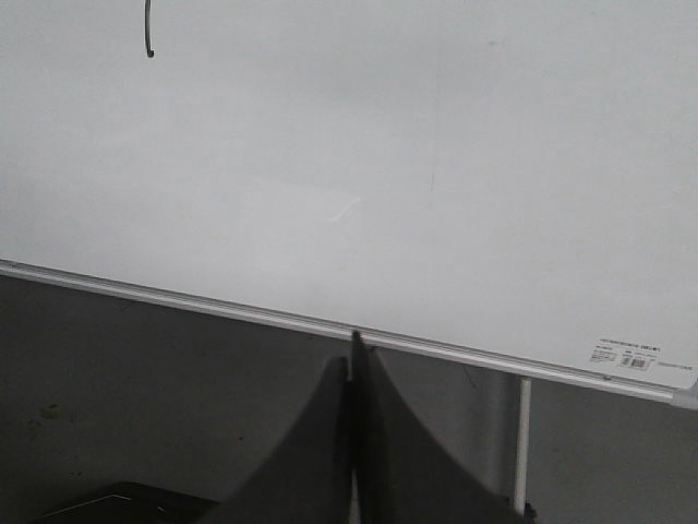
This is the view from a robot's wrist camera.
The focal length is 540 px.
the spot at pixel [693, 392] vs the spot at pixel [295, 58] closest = The spot at pixel [295, 58]
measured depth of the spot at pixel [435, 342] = 45.9 cm
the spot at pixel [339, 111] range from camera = 35.8 cm
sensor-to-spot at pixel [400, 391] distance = 112.1 cm
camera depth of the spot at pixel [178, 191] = 41.8 cm
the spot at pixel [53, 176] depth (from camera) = 42.9 cm
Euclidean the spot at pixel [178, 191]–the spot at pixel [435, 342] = 24.5 cm
